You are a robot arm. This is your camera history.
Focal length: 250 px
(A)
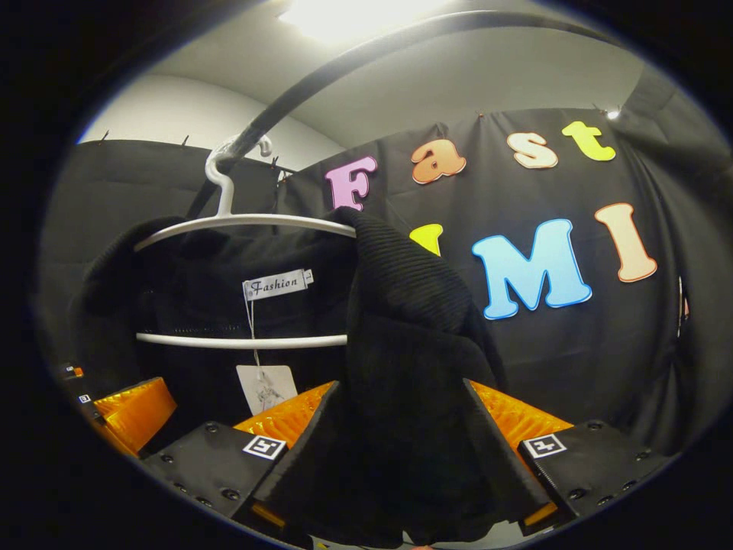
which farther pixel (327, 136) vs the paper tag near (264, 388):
Pixel (327, 136)
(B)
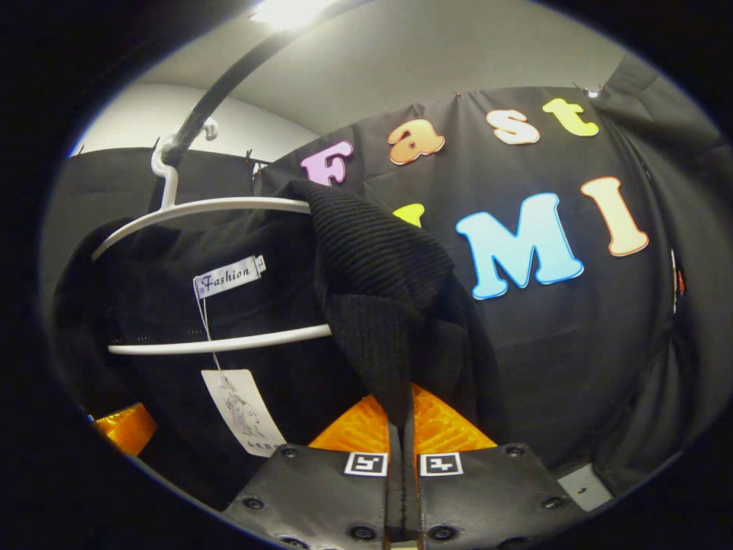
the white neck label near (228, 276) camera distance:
138mm
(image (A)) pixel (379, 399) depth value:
133mm
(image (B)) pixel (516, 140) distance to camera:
633mm
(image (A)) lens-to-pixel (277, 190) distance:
1338mm
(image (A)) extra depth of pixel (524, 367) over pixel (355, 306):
423mm
